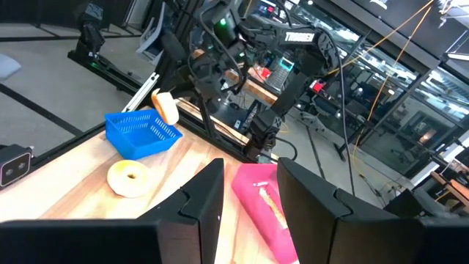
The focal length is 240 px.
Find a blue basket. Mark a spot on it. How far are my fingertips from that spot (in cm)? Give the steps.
Where the fingertips would meet: pixel (256, 172), depth ≈ 10.9 cm
Blue basket: pixel (141, 136), depth ≈ 61.1 cm
Forward = object depth − fingertip depth = 61.1 − 10.9 = 50.2 cm
Right of the fingertips ≈ -24.5 cm
Down from the fingertips ≈ -0.8 cm
Straight-line distance = √(forward² + right² + down²) = √(50.2² + (-24.5)² + (-0.8)²) = 55.9 cm
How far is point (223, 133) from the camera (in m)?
0.814
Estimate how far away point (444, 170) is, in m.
3.487
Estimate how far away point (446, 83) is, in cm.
351.2
